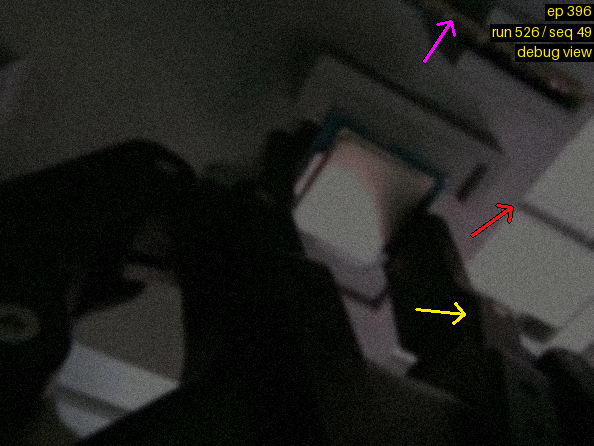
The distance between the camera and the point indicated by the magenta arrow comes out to 4.6 inches.
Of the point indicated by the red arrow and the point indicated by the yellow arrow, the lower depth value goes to the point indicated by the yellow arrow.
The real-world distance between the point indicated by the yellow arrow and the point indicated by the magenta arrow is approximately 2.4 inches.
